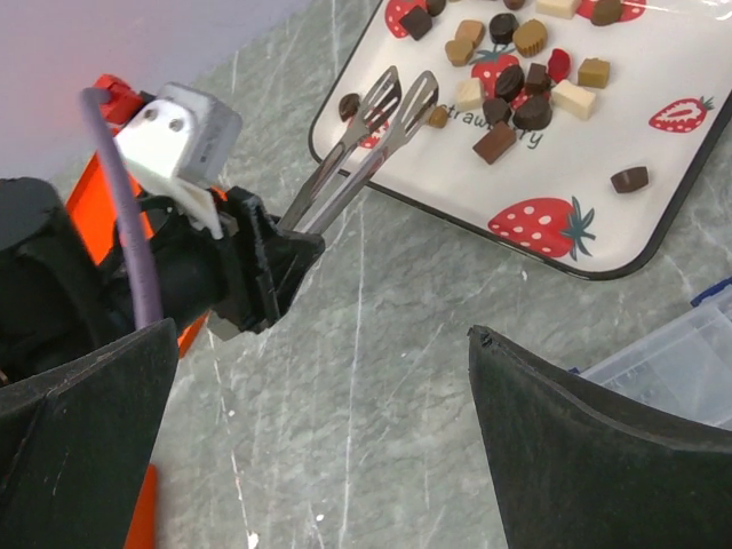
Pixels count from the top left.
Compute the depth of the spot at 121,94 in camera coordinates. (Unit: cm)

roughly 23.1 cm

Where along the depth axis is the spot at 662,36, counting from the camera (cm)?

roughly 43.8 cm

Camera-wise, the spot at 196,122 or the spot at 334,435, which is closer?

the spot at 196,122

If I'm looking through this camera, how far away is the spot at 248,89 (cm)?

roughly 62.1 cm

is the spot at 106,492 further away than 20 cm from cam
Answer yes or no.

no

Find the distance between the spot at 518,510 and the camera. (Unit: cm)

roughly 11.0 cm

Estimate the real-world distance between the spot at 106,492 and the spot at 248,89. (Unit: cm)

roughly 59.7 cm

